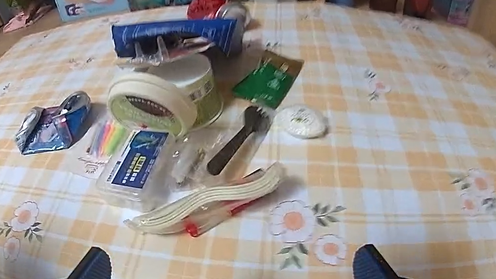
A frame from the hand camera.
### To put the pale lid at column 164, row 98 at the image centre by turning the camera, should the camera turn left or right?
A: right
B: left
B: left

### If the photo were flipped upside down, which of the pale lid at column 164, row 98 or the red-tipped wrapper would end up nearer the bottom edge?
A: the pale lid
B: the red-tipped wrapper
A: the pale lid

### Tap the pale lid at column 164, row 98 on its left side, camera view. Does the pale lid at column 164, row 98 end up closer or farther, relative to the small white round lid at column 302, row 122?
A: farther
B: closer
B: closer

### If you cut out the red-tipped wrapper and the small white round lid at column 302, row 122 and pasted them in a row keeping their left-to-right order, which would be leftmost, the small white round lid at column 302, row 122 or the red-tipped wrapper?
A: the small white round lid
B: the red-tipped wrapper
B: the red-tipped wrapper

